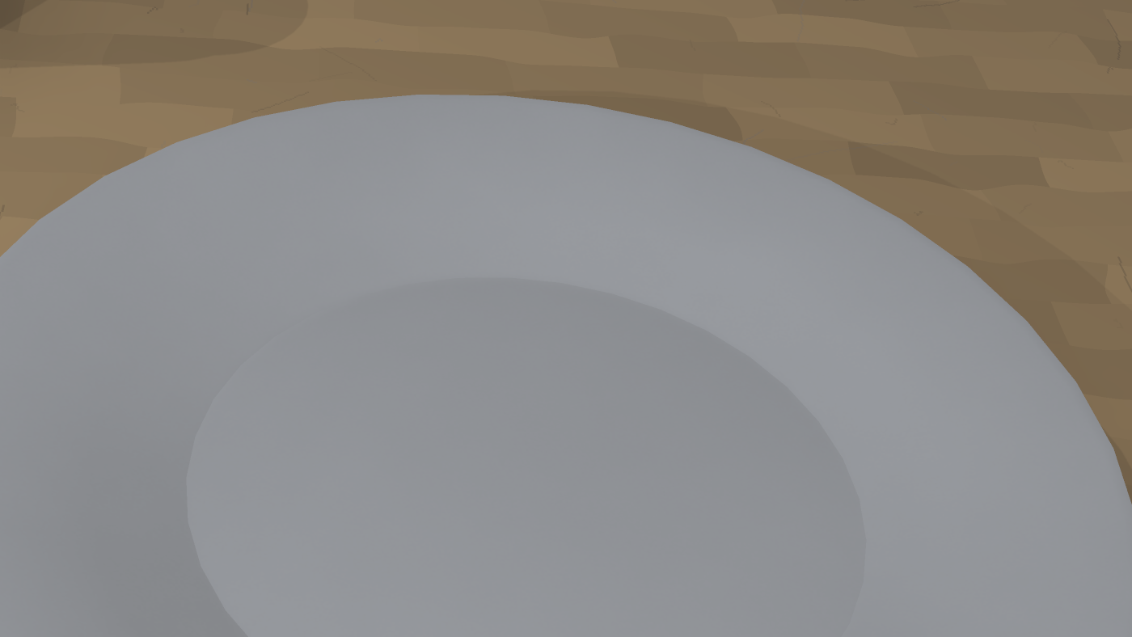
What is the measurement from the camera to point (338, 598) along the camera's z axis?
1.266 feet

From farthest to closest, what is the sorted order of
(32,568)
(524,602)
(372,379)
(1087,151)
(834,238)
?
(1087,151) → (834,238) → (372,379) → (524,602) → (32,568)

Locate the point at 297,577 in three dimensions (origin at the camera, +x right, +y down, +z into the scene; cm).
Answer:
(-5.4, 5.2, 38.9)

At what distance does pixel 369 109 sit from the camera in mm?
491

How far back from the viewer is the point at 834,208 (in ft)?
1.596

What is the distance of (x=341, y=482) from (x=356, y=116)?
117mm

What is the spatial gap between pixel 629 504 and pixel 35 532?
12.5 centimetres

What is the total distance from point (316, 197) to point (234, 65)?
8.4cm

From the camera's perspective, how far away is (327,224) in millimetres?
470

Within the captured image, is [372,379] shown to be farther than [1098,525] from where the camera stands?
Yes

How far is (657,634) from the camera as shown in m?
0.389

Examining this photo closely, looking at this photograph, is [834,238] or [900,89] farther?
[900,89]

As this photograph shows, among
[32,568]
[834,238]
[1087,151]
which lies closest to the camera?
[32,568]

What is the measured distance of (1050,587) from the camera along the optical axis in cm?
39.7

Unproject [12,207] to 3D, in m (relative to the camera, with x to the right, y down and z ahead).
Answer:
(-0.137, -0.027, 0.476)

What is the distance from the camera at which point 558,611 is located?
39.1cm

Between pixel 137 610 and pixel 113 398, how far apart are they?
6.1 cm

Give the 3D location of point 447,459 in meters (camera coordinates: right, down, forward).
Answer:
(-0.026, 0.031, 0.421)

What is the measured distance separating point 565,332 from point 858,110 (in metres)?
0.149

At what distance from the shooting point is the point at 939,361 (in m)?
0.453

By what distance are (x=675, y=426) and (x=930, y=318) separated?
0.071 m

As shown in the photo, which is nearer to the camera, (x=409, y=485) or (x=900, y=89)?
(x=409, y=485)

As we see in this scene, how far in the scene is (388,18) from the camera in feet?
1.866
